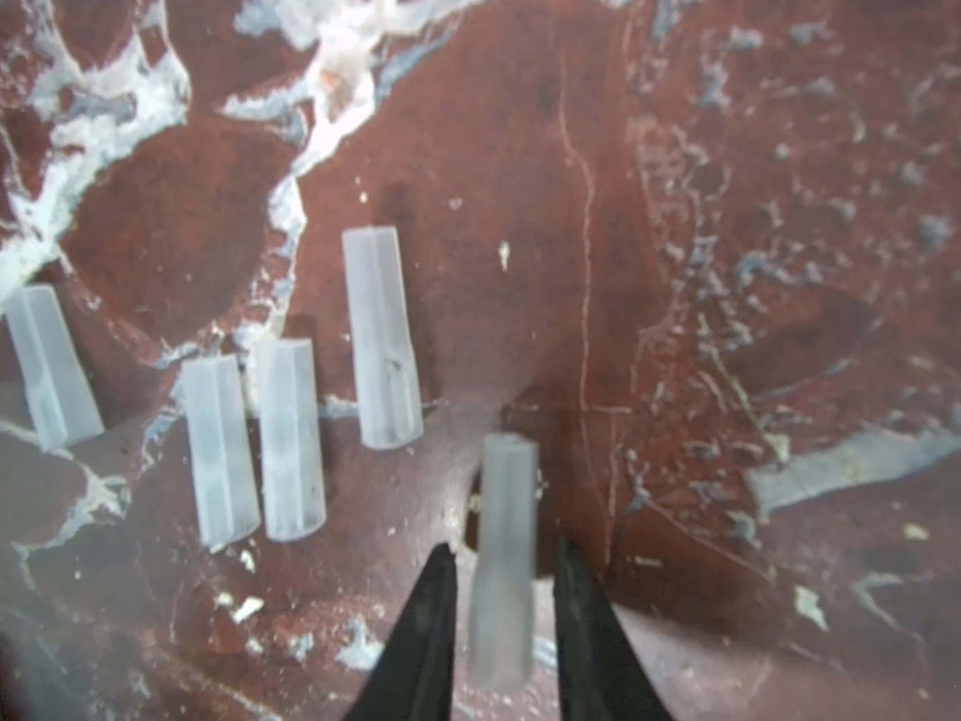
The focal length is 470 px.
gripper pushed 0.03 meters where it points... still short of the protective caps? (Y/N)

N

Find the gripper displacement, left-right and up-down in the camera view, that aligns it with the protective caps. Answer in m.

0.048 meters to the left, 0.017 meters up

